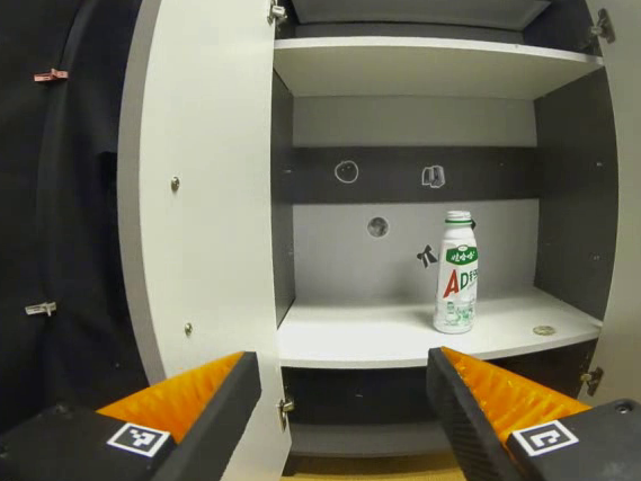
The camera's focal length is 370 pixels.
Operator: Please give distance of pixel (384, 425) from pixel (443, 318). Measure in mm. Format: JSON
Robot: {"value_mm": 274}
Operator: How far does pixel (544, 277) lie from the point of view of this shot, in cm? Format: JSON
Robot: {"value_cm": 66.6}
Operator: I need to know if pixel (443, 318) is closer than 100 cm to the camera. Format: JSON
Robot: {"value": true}
